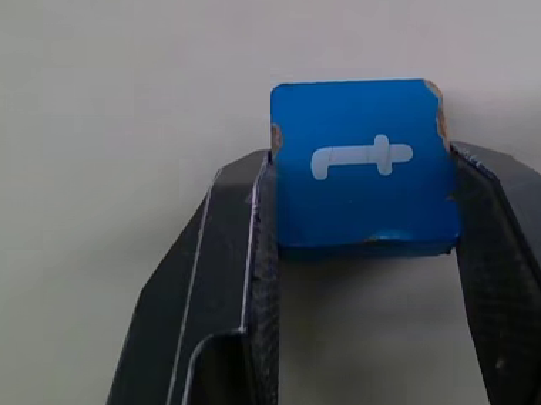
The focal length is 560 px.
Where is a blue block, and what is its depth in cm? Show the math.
Location: (359, 147)
Endpoints: (277, 173), (451, 165)
Apparent size = √((451 - 277)² + (173 - 165)²) = 174 px
Physical size ≈ 2.9 cm
Depth = focal length × physical size / apparent size = 560 × 2.9 / 174 = 9.3 cm
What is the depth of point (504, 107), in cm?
11.7
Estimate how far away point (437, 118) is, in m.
0.099
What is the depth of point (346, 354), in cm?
9.3
